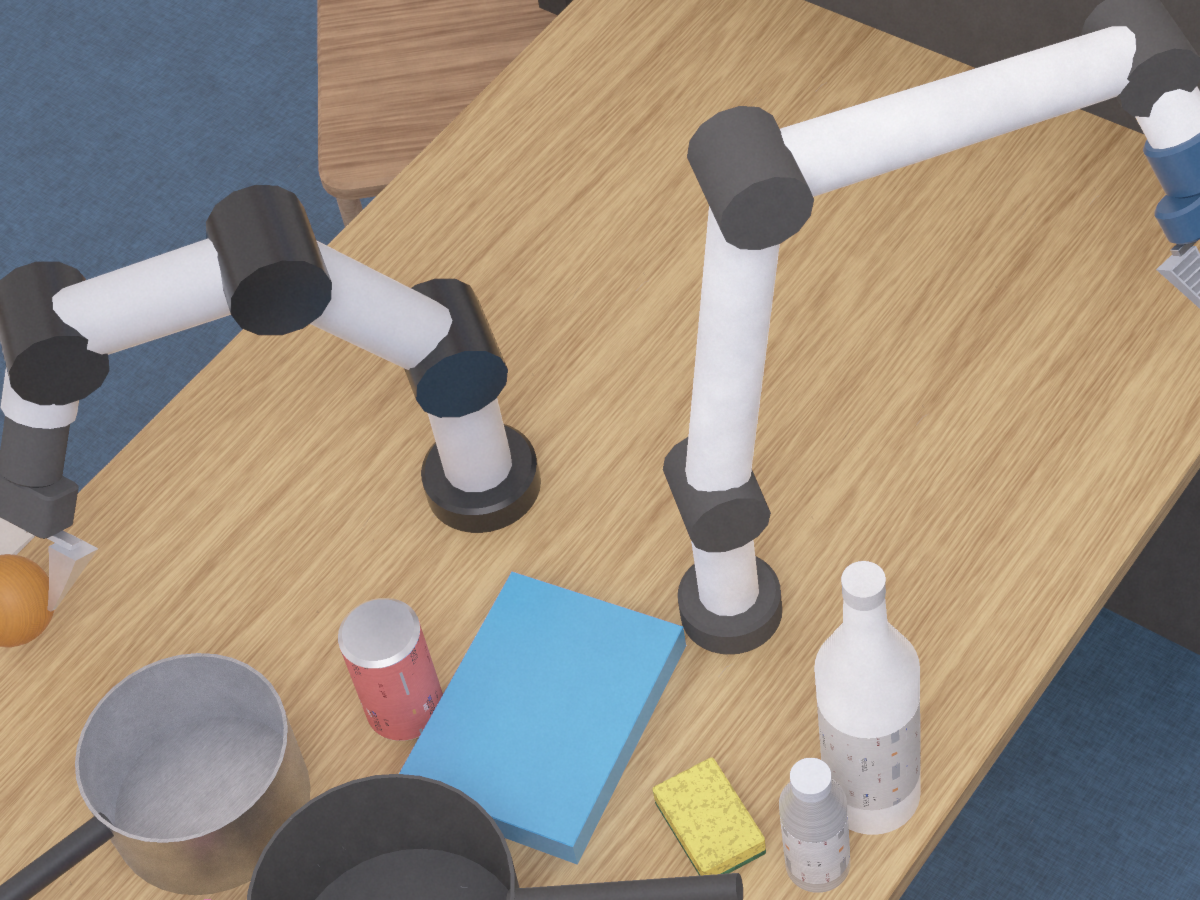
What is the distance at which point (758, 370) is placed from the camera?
163.2cm

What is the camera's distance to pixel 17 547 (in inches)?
98.14

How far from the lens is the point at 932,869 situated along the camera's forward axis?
8.641 ft

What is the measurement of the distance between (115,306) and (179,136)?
1.86 meters

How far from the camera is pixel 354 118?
2.85m

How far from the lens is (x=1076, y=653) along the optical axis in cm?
278.7

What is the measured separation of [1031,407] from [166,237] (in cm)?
177.0

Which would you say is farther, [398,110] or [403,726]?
[398,110]

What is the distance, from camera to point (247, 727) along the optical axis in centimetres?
188.4

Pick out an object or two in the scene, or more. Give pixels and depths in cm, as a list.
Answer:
- sponge (709,819): 175.8 cm
- pot (181,777): 186.2 cm

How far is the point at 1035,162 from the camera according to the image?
2.17 metres

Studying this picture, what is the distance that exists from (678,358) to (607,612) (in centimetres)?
30.3

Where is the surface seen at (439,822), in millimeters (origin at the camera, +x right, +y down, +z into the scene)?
(-125, 289, 1754)

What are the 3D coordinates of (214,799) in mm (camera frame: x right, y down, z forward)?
(-315, 286, 1846)

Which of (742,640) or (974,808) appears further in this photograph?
(974,808)

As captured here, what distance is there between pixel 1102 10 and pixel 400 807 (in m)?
0.81

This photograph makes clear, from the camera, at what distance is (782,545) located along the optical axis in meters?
1.94

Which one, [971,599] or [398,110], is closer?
[971,599]
